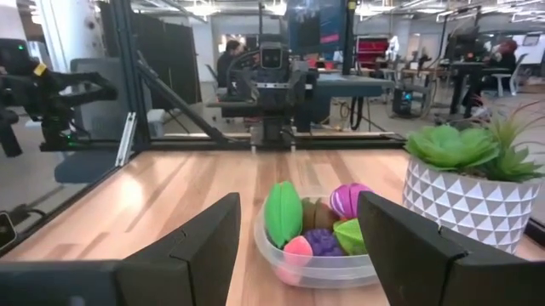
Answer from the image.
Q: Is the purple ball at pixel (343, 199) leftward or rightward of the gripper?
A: right
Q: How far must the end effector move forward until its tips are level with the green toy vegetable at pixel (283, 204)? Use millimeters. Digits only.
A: 205
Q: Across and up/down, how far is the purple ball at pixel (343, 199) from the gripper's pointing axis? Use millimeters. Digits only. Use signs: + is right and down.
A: 76, 116
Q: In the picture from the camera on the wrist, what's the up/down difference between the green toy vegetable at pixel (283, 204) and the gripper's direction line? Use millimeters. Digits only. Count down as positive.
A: 123
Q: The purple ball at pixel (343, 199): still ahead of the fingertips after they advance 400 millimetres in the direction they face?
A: no
